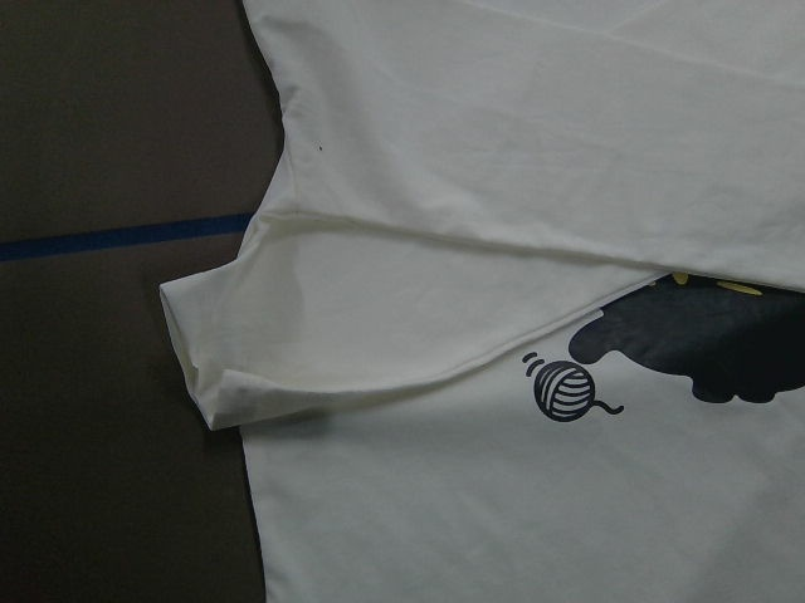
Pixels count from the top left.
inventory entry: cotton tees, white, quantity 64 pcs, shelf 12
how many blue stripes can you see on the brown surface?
there's one blue stripe on it.
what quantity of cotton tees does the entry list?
it lists 64 pcs of cotton tees.
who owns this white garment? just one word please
unknown
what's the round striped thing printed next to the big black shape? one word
yarn
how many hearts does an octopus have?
an octopus has three hearts.
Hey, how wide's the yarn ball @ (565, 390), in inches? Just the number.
1.2
